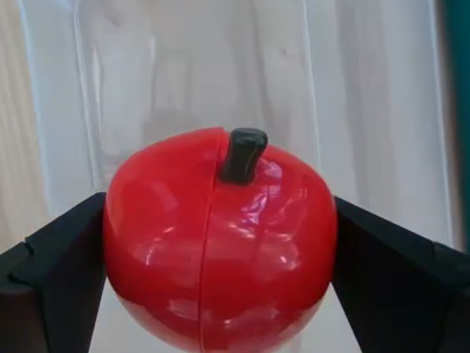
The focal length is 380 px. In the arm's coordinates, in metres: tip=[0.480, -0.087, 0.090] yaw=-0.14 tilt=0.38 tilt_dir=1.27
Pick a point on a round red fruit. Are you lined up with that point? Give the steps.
Round red fruit: at (212, 242)
Where the gripper would land: (222, 215)
Offset right in the image: about -0.007 m
Offset up in the image: about -0.001 m
Image right, in the arm's axes = (cos(yaw), sin(yaw)) = (cos(-0.14), sin(-0.14)) = (0.990, -0.140)
Image up, in the arm's axes = (-sin(yaw), cos(yaw)) = (0.140, 0.990)
Move = offset right * image right + offset up * image up = -0.007 * (0.990, -0.140) + (-0.001) * (0.140, 0.990) = (-0.007, 0.000) m
New position = tip + move = (0.480, -0.087) + (-0.007, 0.000) = (0.473, -0.087) m
Distance to move = sqrt((-0.007)^2 + 0.000^2) = 0.007 m
Lined up (within 0.02 m)? 0.007 < 0.02, so yes
